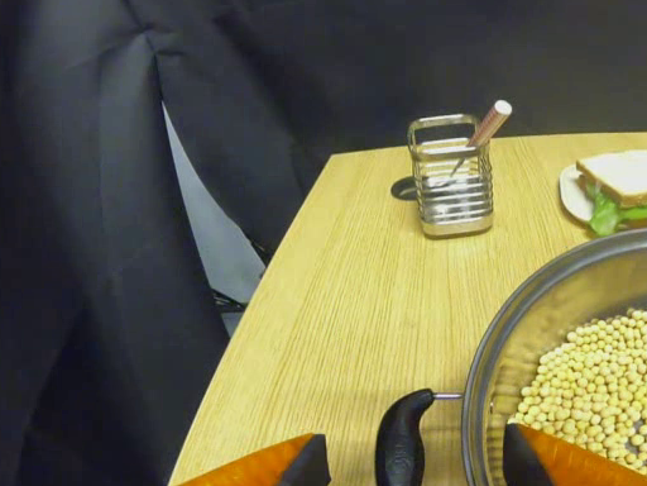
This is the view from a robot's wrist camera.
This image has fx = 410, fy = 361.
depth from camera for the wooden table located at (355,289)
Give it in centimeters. Around 32.7 cm.
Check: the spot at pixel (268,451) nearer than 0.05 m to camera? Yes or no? no
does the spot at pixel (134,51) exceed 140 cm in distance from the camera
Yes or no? no
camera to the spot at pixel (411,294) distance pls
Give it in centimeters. The depth is 30.6 cm.
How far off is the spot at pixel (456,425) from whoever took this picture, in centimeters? I'd estimate 20.8 cm.
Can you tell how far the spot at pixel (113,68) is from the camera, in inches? Estimated at 21.6 in.
